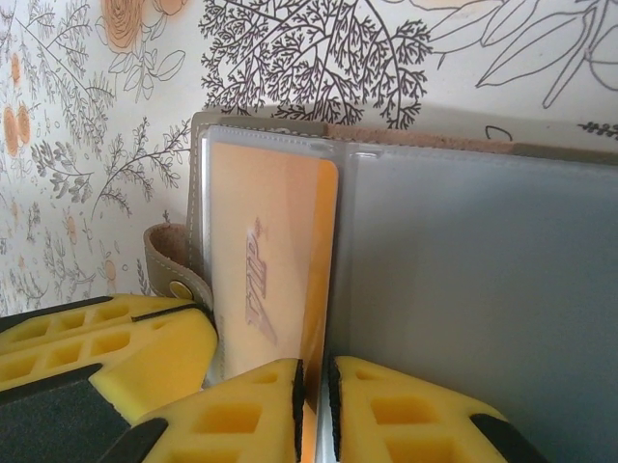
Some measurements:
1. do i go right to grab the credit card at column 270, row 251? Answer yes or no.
No
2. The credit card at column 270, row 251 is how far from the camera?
4.0 inches
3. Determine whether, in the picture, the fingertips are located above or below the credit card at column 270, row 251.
Below
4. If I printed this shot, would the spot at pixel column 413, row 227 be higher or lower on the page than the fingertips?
Higher
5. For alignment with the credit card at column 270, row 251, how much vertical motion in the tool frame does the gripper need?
Up by 0.9 inches
